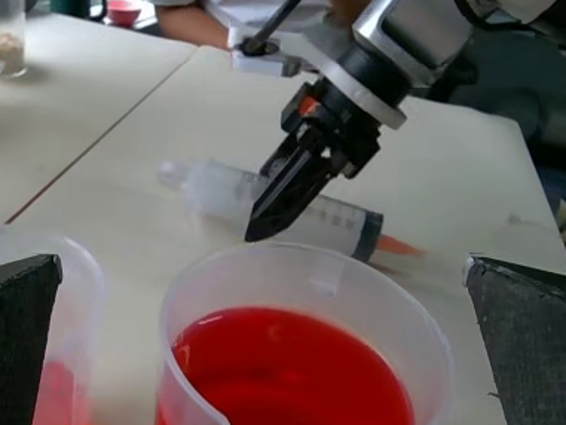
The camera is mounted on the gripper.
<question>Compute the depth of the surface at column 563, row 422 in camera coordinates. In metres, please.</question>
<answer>~0.078 metres</answer>
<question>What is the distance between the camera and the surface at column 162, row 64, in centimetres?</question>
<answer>~66.4 centimetres</answer>
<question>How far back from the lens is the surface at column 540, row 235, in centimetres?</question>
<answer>~49.2 centimetres</answer>
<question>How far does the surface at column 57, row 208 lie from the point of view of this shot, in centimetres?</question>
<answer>~39.0 centimetres</answer>
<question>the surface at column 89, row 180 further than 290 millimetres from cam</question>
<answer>yes</answer>
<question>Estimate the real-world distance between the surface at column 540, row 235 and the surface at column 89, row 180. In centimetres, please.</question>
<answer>~35.4 centimetres</answer>
